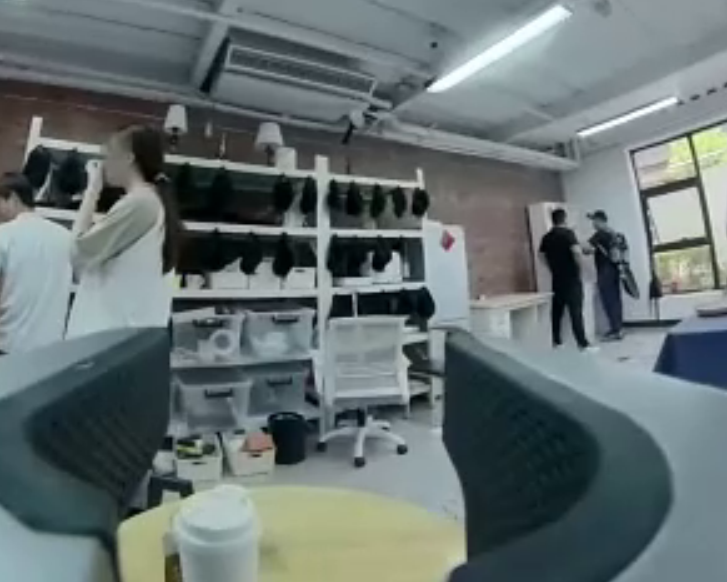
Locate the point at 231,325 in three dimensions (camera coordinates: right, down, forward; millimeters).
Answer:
(-764, 232, 2233)

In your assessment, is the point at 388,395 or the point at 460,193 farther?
the point at 460,193

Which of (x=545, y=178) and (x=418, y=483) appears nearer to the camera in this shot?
(x=418, y=483)

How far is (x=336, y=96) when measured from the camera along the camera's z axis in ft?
9.261

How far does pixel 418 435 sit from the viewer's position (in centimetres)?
278.6

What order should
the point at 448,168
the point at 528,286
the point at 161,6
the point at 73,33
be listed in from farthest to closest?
the point at 528,286 → the point at 448,168 → the point at 73,33 → the point at 161,6

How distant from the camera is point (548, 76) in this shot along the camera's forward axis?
3254 millimetres

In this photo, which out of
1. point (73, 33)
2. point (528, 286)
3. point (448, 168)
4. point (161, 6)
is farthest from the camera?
point (528, 286)

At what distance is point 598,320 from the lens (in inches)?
197.21

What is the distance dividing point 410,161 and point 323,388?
106.93 inches

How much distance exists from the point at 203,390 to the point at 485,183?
159.22 inches

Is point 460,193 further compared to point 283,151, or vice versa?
point 460,193

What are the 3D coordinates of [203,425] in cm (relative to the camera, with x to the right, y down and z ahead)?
(-96.3, 90.0, 237.8)

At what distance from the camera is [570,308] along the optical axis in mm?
4565

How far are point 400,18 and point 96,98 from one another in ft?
8.382

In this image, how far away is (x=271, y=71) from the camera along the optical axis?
2.381 m

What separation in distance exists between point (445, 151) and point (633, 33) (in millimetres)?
2393

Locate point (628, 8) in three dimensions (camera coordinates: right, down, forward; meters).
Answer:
(2.169, -1.914, 2.122)

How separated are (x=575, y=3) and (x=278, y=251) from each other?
2.606m

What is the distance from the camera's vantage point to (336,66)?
2622 millimetres

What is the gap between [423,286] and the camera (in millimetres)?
3268

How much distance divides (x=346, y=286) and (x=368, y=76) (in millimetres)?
1711

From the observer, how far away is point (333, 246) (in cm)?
280.5
